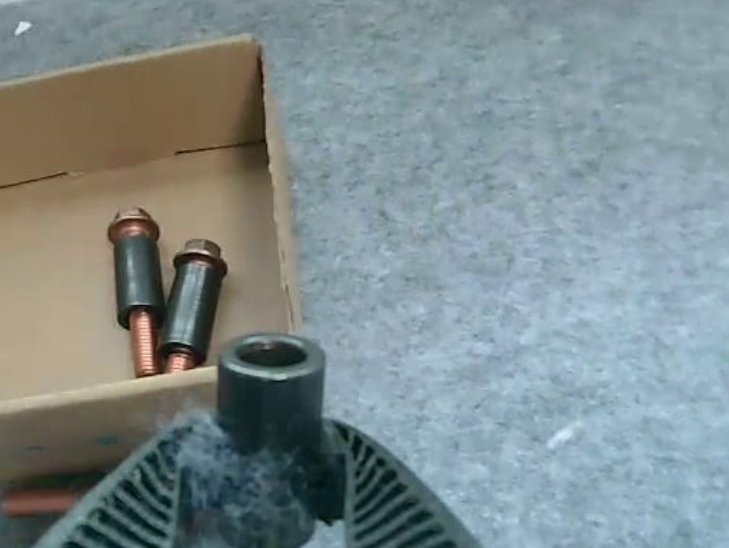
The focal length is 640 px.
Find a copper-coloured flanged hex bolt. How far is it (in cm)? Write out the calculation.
Position in the image: (135, 229)
Edge pixels: (116, 295), (161, 290)
Size in the image = √((161 − 116)² + (295 − 290)²) = 45 px
Real size ≈ 1.7 cm
Depth = focal length × real size ÷ size in the image = 640 × 1.7 ÷ 45 = 24.2 cm
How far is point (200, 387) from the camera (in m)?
0.18
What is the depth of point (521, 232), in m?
0.25
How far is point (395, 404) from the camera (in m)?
0.22
